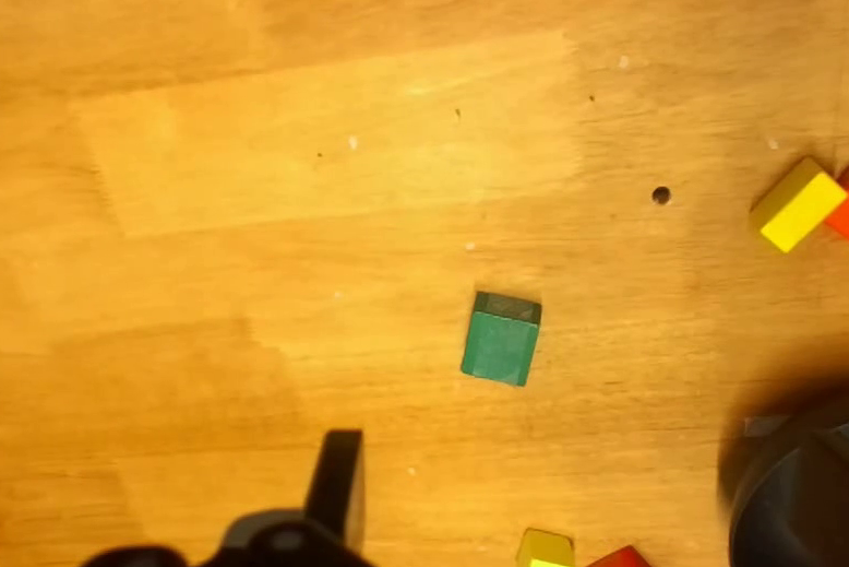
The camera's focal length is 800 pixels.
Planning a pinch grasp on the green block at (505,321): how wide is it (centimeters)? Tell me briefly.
Looks like 3.6 cm.
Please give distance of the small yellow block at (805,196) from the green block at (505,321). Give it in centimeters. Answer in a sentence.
My estimate is 15.5 cm.
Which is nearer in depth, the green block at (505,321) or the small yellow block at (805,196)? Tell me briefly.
the small yellow block
